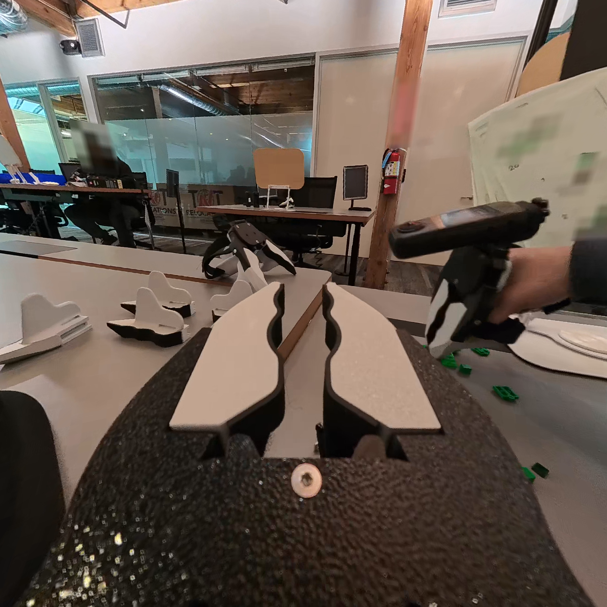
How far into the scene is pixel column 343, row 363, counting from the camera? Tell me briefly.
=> 8.1 cm from the camera.
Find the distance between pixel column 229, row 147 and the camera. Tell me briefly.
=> Approximately 384.6 cm.
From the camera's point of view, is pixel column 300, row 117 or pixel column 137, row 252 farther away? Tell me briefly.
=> It's pixel column 300, row 117.
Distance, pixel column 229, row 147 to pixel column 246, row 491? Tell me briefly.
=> About 462.3 cm apart.
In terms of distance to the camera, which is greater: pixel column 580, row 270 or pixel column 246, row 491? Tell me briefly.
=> Pixel column 580, row 270 lies farther out.
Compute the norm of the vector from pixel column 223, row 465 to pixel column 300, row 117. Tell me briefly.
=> About 422.7 cm.
